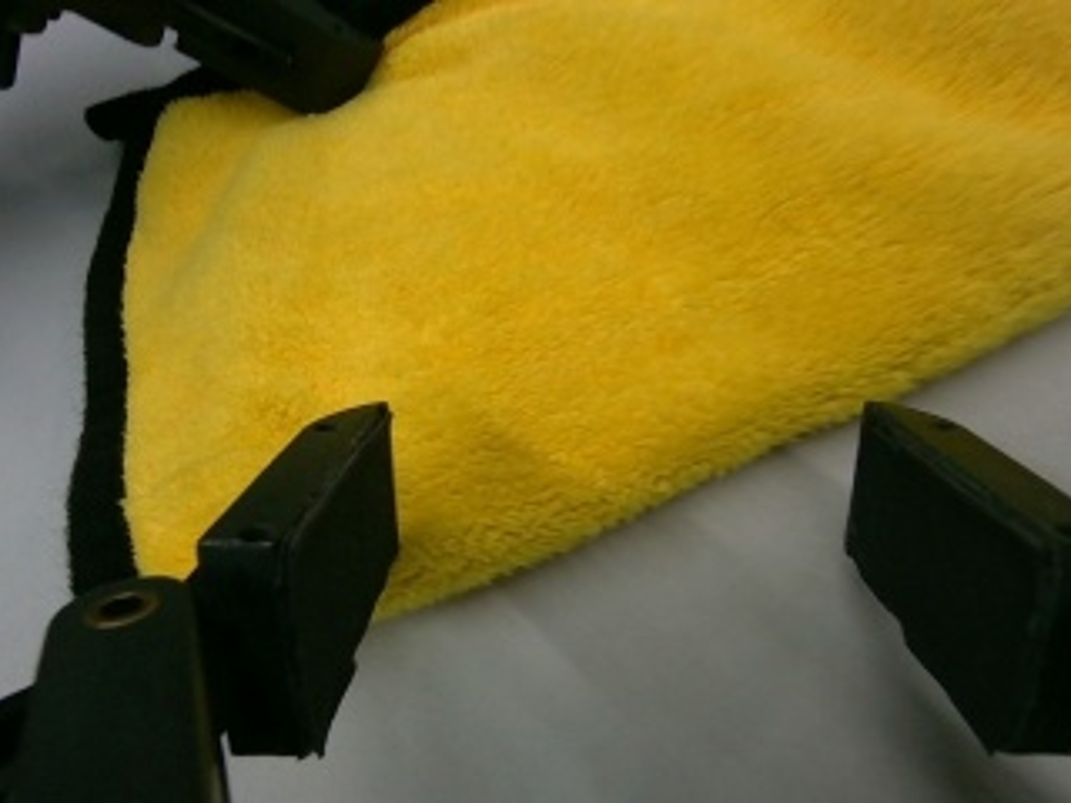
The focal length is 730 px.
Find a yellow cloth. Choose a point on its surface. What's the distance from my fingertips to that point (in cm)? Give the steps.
Where the fingertips would meet: pixel (618, 443), depth: about 11.2 cm
Yellow cloth: pixel (657, 225), depth: about 13.1 cm
Ahead = object depth - fingertip depth = 13.1 - 11.2 = 1.9 cm
Right of the fingertips: about 0.9 cm
Down from the fingertips: about -3.8 cm
Straight-line distance = sqrt(ahead^2 + right^2 + down^2) = sqrt(1.9^2 + 0.9^2 + (-3.8)^2) = 4.3 cm
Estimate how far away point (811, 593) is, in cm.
10.9
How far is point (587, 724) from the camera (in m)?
0.106
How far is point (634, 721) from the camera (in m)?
0.105
